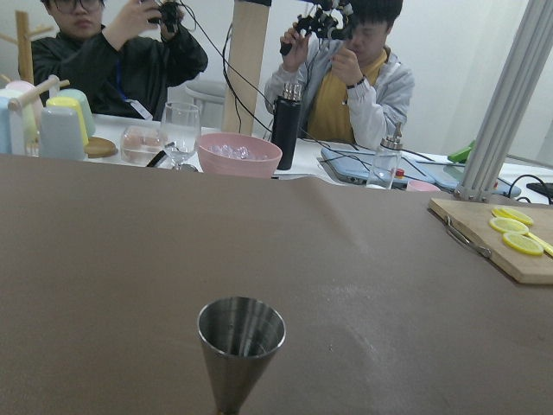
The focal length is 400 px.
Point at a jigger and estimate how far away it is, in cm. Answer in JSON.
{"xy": [240, 330], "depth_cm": 23.7}
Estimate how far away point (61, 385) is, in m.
0.292
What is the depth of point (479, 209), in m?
0.739
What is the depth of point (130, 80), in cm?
133.2
